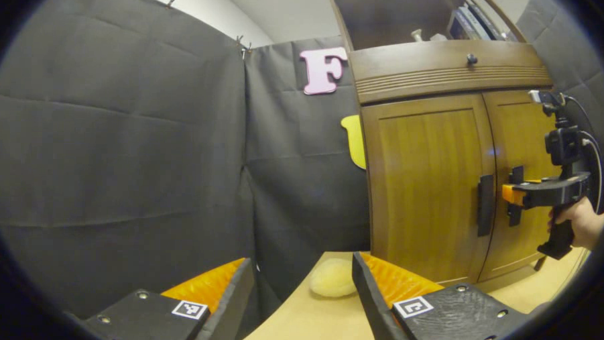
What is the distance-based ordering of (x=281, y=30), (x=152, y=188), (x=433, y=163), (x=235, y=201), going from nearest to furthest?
(x=433, y=163), (x=152, y=188), (x=235, y=201), (x=281, y=30)

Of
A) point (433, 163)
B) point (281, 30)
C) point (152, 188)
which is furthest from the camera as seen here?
point (281, 30)

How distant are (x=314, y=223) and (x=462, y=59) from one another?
1104 mm

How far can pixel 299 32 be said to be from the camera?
2.432m

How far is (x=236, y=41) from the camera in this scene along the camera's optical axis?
1262 millimetres

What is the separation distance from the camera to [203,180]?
948 millimetres

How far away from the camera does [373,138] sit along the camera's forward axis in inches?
18.37

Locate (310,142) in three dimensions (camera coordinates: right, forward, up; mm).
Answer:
(48, 1173, 171)

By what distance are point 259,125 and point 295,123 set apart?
219 millimetres

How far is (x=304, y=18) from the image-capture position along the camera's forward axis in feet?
6.991

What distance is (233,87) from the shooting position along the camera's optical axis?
1213 mm

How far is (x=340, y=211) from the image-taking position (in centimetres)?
114.5

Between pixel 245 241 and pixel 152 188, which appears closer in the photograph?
pixel 152 188

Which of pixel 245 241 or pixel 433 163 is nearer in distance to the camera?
pixel 433 163

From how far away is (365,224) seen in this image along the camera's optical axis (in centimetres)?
111.2

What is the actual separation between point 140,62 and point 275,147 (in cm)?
89.3

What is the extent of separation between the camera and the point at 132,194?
623 millimetres

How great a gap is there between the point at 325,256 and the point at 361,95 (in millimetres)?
962

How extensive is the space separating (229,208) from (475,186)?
1.060 m

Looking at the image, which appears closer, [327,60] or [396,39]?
[396,39]

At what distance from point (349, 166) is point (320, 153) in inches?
7.04

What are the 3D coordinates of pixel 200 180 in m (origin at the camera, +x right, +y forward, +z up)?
(-0.479, 0.932, -0.066)

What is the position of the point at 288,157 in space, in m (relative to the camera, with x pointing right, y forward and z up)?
(-0.075, 1.200, 0.080)
